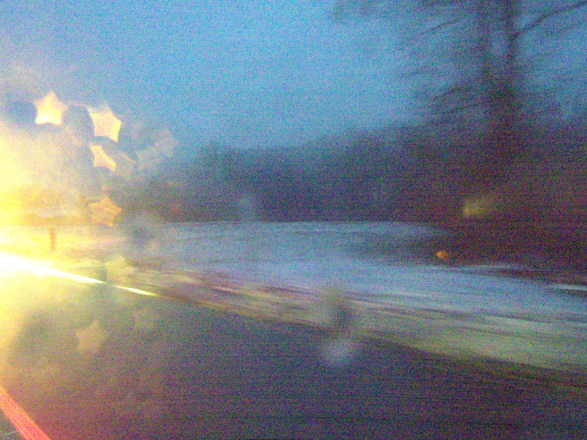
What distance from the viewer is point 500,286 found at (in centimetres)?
690

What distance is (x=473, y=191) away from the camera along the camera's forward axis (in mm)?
11940

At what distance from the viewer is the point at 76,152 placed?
108 inches

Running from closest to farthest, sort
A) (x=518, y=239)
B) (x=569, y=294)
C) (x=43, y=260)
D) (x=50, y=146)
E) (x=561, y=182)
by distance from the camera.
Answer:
(x=50, y=146)
(x=569, y=294)
(x=518, y=239)
(x=561, y=182)
(x=43, y=260)

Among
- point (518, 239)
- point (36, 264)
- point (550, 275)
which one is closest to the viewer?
point (550, 275)

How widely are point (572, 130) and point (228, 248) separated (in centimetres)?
1591

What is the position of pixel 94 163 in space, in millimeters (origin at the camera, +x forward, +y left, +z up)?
(2871, 1613, 442)

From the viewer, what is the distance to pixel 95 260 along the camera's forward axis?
40.7 feet

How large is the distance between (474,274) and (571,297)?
3046mm

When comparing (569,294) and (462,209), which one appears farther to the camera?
(462,209)

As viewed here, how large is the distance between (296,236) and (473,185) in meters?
18.8

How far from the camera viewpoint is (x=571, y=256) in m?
11.1

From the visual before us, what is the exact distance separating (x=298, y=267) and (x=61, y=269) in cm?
769

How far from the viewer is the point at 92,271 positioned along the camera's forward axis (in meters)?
10.7

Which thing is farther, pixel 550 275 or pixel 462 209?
pixel 462 209

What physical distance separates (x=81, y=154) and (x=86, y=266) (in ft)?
33.9

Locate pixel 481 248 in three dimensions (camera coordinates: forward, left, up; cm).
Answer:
(1114, -553, -81)

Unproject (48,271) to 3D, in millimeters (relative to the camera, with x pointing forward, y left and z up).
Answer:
(11423, 7927, -1616)

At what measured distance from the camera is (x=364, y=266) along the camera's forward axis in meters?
11.6

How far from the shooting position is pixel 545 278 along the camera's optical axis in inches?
334

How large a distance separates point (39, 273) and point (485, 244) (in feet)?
44.9

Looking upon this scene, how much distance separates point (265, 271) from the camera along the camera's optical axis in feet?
31.3

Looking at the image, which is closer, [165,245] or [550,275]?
[550,275]
